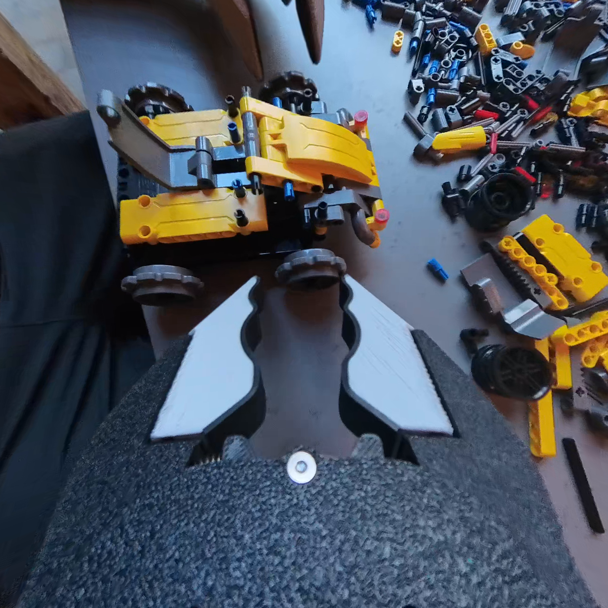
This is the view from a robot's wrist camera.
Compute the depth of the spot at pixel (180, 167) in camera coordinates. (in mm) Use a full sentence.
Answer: From the viewpoint of this photo, the spot at pixel (180, 167) is 128 mm away.
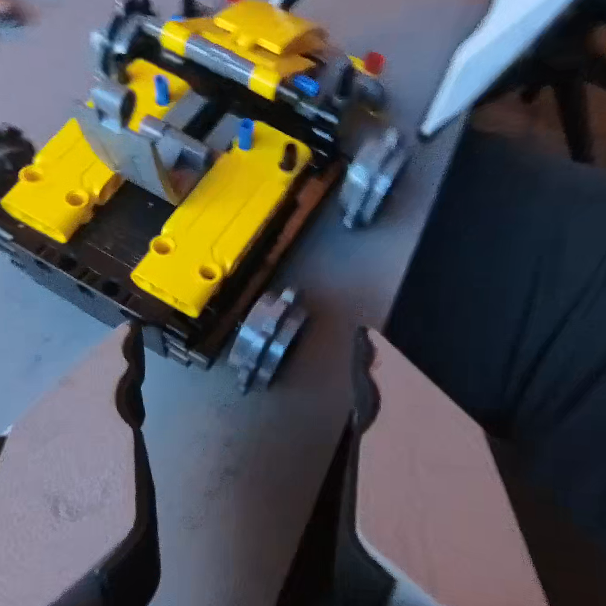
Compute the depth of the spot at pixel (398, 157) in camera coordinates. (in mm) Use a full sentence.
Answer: From the viewpoint of this photo, the spot at pixel (398, 157) is 197 mm away.
